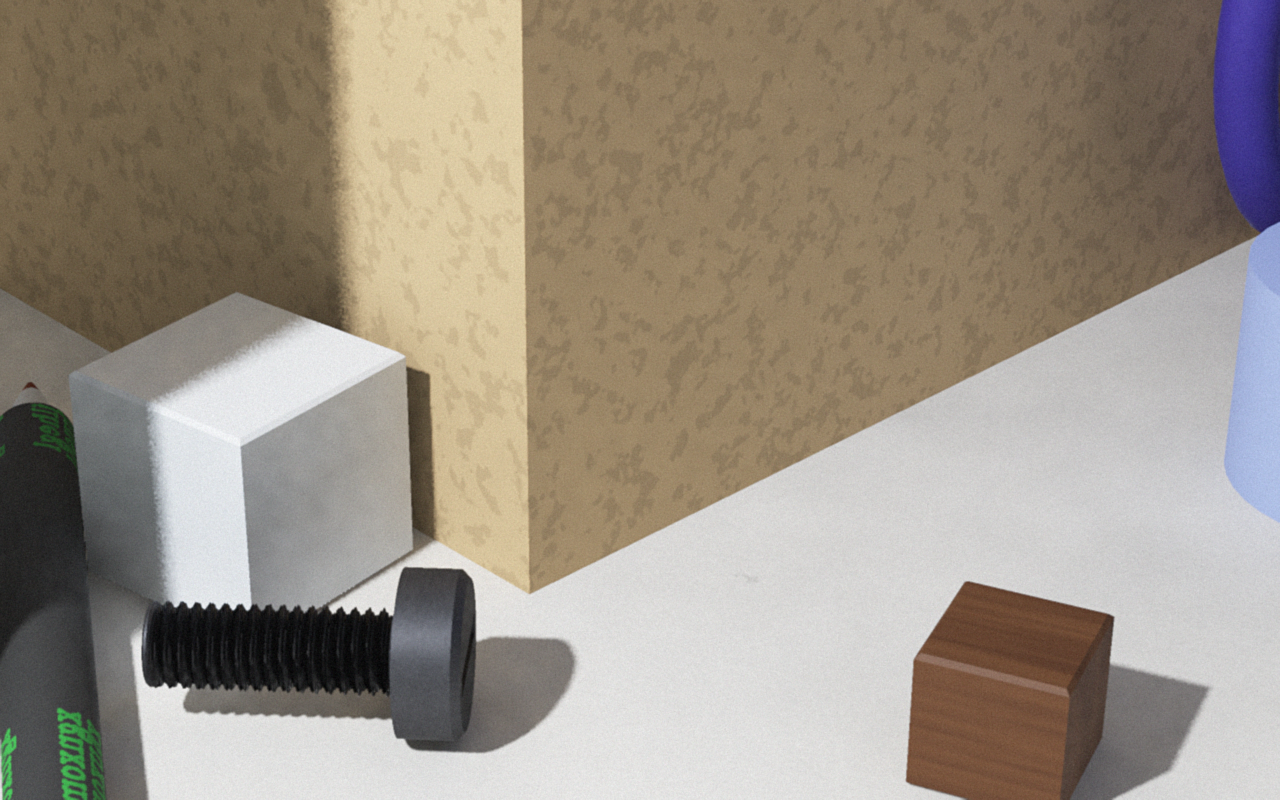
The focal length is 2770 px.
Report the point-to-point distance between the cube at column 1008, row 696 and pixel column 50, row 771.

119 mm

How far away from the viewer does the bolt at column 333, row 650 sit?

362 mm

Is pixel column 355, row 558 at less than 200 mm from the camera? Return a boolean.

false

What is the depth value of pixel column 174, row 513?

387 mm

